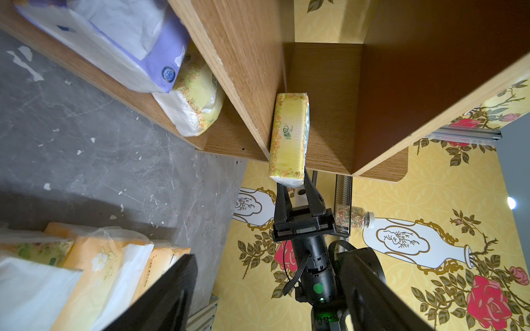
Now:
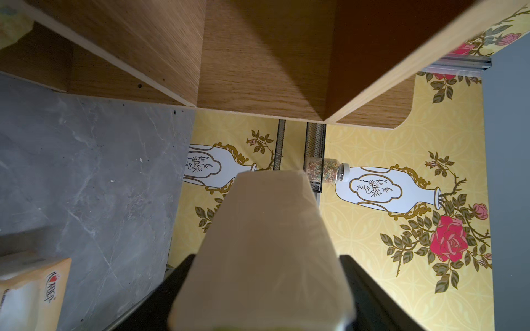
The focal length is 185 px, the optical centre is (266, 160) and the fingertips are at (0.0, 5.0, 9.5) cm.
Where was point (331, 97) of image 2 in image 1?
[355, 161]
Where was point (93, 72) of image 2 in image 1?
[219, 141]
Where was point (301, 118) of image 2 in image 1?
[337, 171]
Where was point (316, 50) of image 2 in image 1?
[345, 134]
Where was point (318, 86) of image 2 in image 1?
[347, 154]
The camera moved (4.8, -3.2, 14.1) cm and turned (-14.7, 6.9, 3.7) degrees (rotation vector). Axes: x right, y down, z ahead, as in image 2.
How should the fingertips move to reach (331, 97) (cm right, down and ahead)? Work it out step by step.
Match in image 1: (355, 161)
Lens distortion: small, but non-square pixels can throw off triangulation
Depth ≈ 17.7 cm
Right of the camera ≈ 6.3 cm
Down from the camera ≈ -5.7 cm
Offset = (right, down, depth) - fingertips = (6.3, -5.7, 17.7) - (0.0, 5.0, 9.5) = (6.3, -10.7, 8.2) cm
Between the fingers? no
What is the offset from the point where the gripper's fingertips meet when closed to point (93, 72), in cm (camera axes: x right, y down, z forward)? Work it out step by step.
Match in image 1: (219, 141)
Lens distortion: small
With the camera's turn undone = (219, 141) rotated by (14.7, -6.9, -3.7) degrees = (188, 93)
Parallax in x = 188 - 93 = 95 px
Pixels from centre = 188 - 266 = -78 px
Depth = (focal length * move right - pixels from centre * move ahead) / parallax = (185 * 4.8 - (-78) * 14.1) / 95 = (888 - (-1099.8)) / 95 = 1987.8 / 95 = 20.9 cm
Right of the camera ≈ -19.5 cm
Down from the camera ≈ -9.3 cm
Offset = (right, down, depth) - fingertips = (-19.5, -9.3, 20.9) - (0.0, 5.0, 9.5) = (-19.5, -14.3, 11.4) cm
Between the fingers? no
